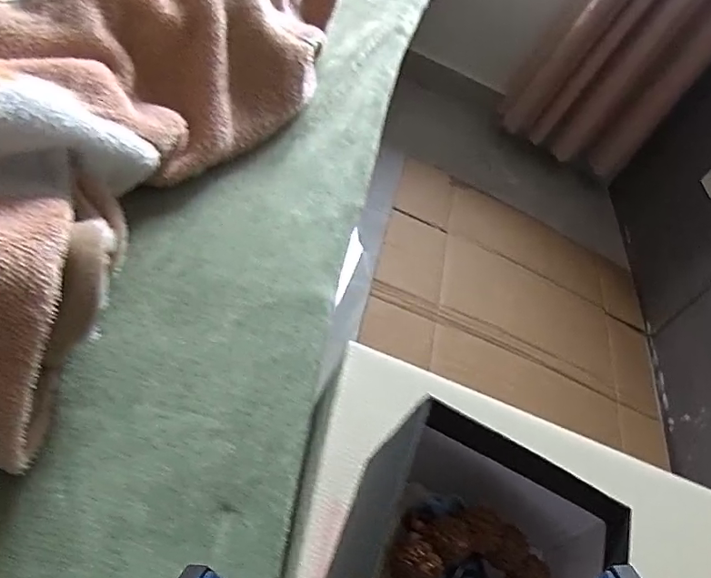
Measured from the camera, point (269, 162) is 36.0 centimetres away.
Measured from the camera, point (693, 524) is 28.6 centimetres away.
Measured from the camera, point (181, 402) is 22.5 centimetres away.
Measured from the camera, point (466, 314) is 102.6 centimetres away.
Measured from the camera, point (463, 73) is 161.8 centimetres away.
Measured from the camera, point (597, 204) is 159.0 centimetres away.
